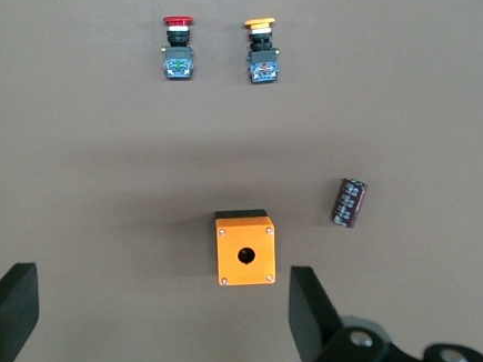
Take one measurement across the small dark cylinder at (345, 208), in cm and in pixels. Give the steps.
True size ~ 6.4 cm
Opposite edges: (340, 226), (355, 180)
Size in the image = sqrt((355 - 340)**2 + (226 - 180)**2) = 48 px
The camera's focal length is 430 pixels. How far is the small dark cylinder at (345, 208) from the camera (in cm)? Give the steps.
Depth = focal length * true size / size in the image = 430 * 6.4 / 48 = 57.3 cm
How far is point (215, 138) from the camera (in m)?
0.58
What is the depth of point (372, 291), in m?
0.61
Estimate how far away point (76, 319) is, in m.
0.62
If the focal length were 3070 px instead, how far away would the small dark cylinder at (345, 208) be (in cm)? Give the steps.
Depth = focal length * true size / size in the image = 3070 * 6.4 / 48 = 409.3 cm
